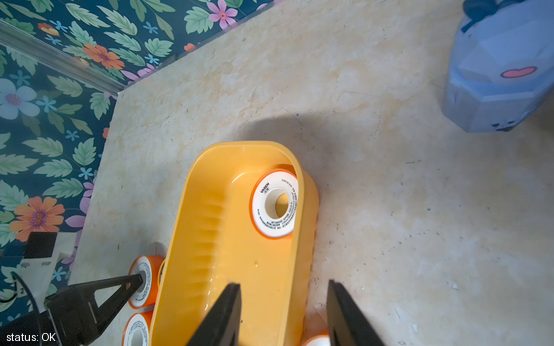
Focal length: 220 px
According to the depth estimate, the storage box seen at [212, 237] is 28.7 cm from the camera.
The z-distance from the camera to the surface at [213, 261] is 28.9 cm.
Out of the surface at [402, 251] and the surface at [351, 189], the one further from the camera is the surface at [351, 189].
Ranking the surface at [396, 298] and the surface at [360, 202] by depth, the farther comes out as the surface at [360, 202].
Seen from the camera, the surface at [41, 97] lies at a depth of 54.8 cm.
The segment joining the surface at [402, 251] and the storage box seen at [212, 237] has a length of 21.7 cm.
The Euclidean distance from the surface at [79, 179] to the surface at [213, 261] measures 57.5 cm.
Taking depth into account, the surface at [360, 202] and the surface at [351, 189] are 1.5 cm apart.
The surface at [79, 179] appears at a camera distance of 60.7 cm.
